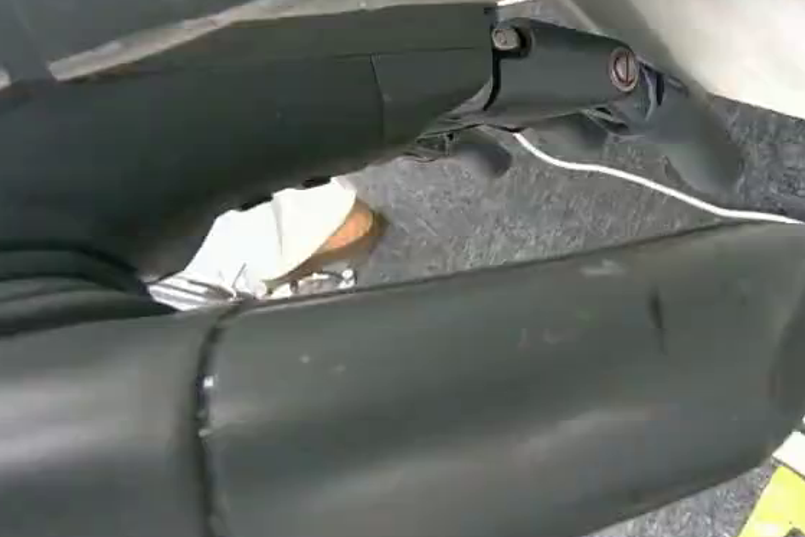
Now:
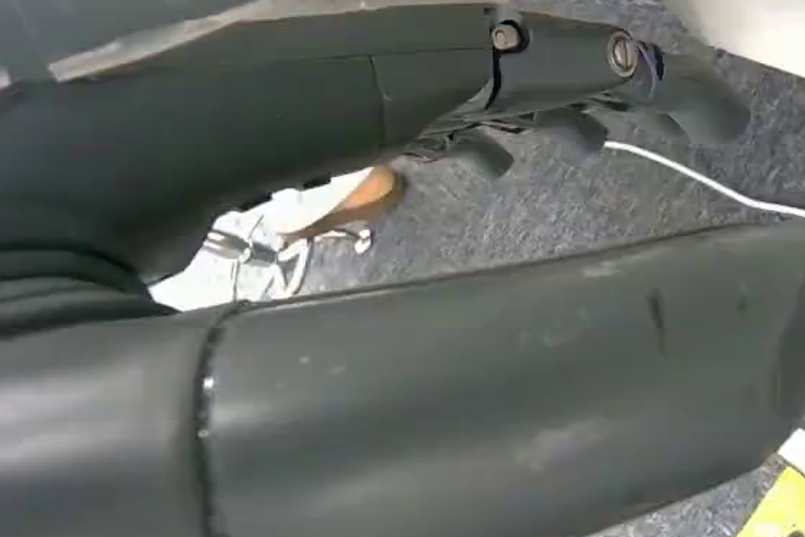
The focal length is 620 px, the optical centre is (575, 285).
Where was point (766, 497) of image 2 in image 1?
[762, 497]
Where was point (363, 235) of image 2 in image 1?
[346, 275]
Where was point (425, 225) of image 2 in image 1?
[407, 260]
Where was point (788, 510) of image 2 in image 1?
[784, 508]
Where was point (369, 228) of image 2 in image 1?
[351, 268]
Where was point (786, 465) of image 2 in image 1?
[779, 464]
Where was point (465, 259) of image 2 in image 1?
hidden
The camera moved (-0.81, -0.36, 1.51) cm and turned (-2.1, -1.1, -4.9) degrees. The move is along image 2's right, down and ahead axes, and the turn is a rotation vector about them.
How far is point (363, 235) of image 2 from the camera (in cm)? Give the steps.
Same point in image 1: (346, 275)
Lens distortion: small
With the camera's turn undone = (346, 275) rotated by (2.1, 1.1, 4.9) degrees = (362, 233)
Parallax in y = 233 − 235 = -2 px, too small to triangulate
Depth by eye ≈ 113.9 cm
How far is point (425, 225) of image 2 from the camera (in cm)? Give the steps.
Same point in image 1: (407, 260)
Lens distortion: small
With the camera's turn undone = (407, 260) rotated by (2.1, 1.1, 4.9) degrees = (423, 224)
Parallax in x = 423 − 425 = -2 px, too small to triangulate
Depth by eye ≈ 104.9 cm
